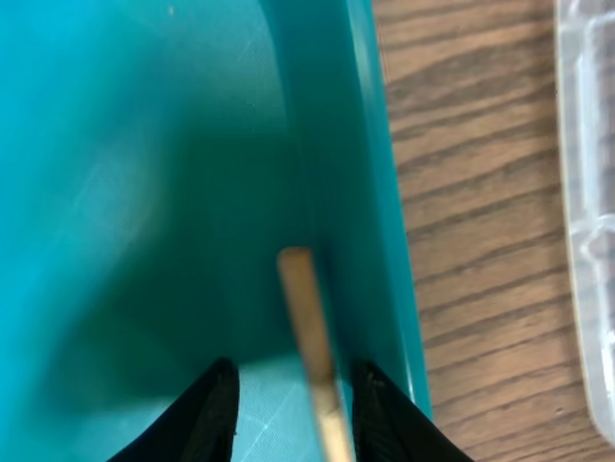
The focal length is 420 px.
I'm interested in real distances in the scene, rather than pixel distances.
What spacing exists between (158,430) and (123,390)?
3.9cm

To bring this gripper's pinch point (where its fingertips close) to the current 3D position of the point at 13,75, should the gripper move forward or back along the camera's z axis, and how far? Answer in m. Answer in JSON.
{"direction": "back", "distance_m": 0.017}

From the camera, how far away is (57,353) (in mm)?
90

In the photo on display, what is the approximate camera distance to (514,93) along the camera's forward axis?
0.10 m

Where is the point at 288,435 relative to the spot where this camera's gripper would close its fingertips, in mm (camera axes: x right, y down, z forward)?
(-1, 17, 9)

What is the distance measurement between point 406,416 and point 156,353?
57mm

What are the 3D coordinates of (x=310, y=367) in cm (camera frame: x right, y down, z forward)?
(0.1, 3.2, 9.9)

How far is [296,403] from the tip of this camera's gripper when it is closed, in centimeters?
1.1

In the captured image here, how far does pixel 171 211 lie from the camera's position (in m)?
0.09

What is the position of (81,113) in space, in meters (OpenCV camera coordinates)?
(-0.045, -0.023, 0.081)

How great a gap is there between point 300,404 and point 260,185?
55 millimetres

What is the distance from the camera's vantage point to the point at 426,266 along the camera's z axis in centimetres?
10.3

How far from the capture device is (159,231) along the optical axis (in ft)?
0.29

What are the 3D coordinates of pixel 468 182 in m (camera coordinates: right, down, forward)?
(0.038, -0.011, 0.100)

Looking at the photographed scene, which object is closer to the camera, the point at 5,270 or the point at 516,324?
the point at 5,270

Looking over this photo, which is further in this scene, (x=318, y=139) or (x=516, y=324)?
(x=516, y=324)

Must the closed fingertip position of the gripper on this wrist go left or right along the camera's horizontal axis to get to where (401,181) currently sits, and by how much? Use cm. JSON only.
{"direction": "right", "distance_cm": 2.5}

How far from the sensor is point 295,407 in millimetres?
103

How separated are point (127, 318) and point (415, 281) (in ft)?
0.22

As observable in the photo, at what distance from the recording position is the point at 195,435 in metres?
0.06

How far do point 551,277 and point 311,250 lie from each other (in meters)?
0.06

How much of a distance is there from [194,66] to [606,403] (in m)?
0.14

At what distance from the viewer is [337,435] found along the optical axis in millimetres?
104

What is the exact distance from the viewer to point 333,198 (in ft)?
0.29
